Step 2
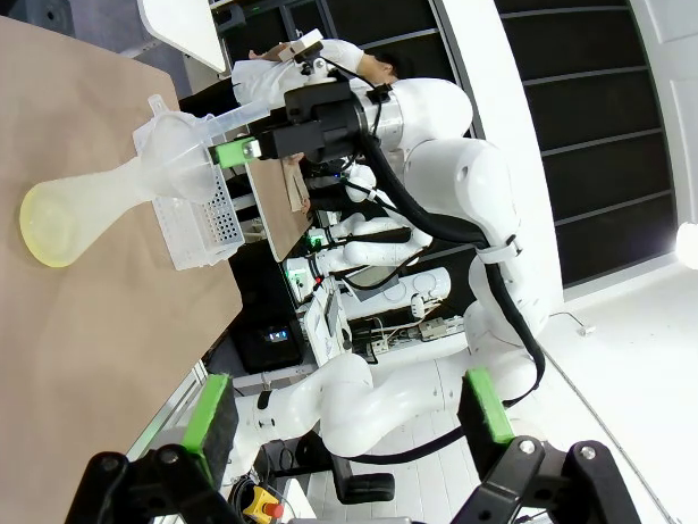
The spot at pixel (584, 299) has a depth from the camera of 4.6 m.
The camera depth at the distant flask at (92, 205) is 0.4 m.
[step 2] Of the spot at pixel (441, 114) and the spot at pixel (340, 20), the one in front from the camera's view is the spot at pixel (441, 114).
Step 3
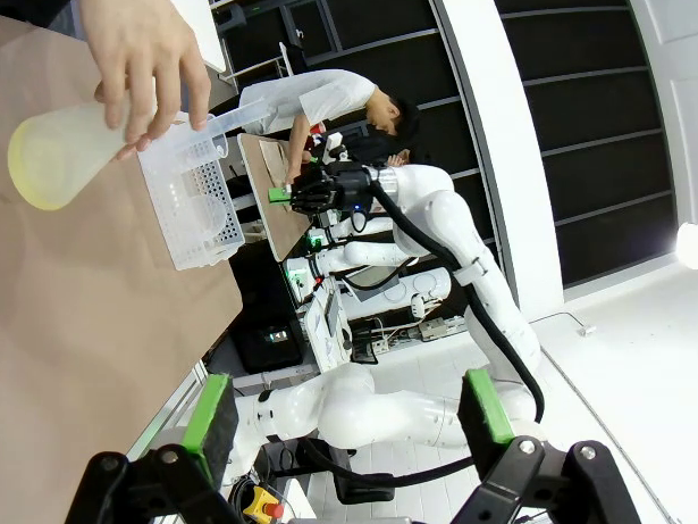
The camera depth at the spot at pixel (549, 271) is 4.7 m.
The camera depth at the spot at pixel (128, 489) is 0.1 m.
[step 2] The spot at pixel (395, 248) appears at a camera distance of 2.0 m.
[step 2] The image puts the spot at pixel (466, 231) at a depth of 0.4 m.
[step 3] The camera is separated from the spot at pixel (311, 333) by 1.9 m.
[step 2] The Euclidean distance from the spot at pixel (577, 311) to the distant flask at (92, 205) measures 5.1 m.
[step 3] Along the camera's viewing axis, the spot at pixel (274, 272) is 2.1 m out.
